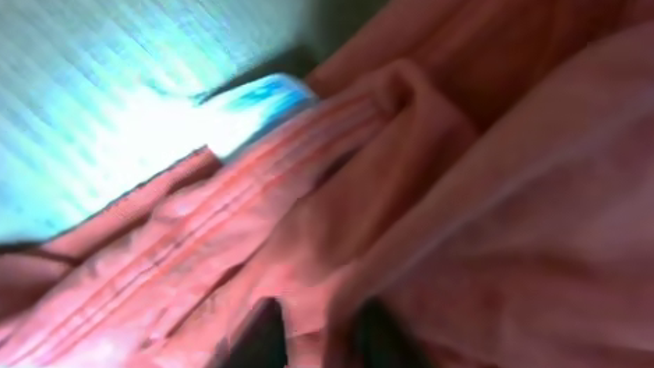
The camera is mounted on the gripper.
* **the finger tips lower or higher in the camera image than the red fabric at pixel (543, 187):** lower
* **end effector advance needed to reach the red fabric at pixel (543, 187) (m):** 0.02
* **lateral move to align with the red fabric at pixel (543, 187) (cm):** 5 to the right
